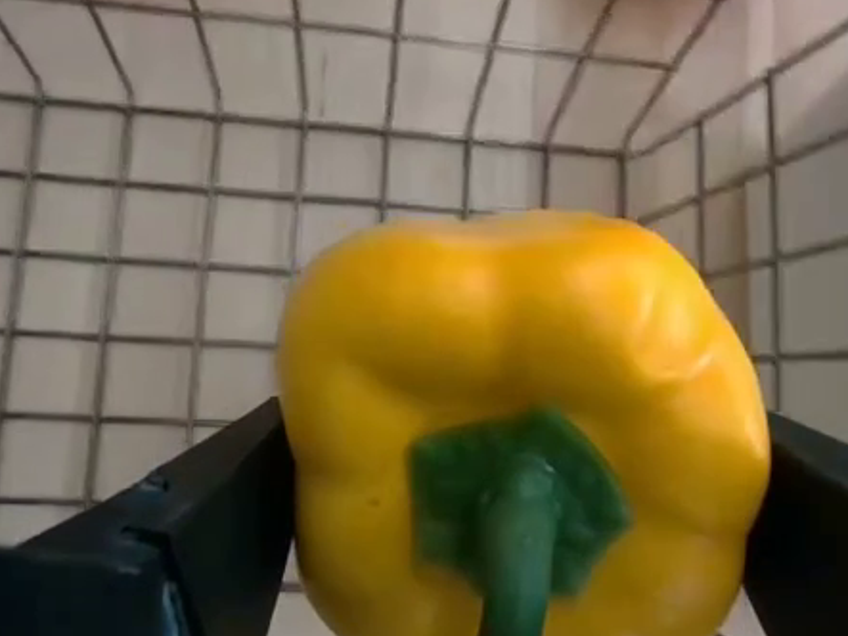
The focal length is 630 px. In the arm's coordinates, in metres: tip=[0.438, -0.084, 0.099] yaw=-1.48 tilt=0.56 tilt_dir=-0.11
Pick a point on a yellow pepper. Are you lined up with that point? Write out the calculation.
Yellow pepper: pixel (523, 453)
Where the gripper would land: (499, 435)
Error right in the image ~ -0.003 m
Error up in the image ~ -0.003 m
Image right, in the arm's axes = (cos(yaw), sin(yaw)) = (cos(-1.48), sin(-1.48)) = (0.091, -0.996)
Image up, in the arm's axes = (-sin(yaw), cos(yaw)) = (0.996, 0.091)
Move = error right * image right + error up * image up = -0.003 * (0.091, -0.996) + (-0.003) * (0.996, 0.091) = (-0.003, 0.003) m
Target = tip + move = (0.438, -0.084) + (-0.003, 0.003) = (0.435, -0.081) m
Distance to move = sqrt((-0.003)**2 + 0.003**2) = 0.004 m
Lined up (within 0.02 m)? 0.004 < 0.02, so yes
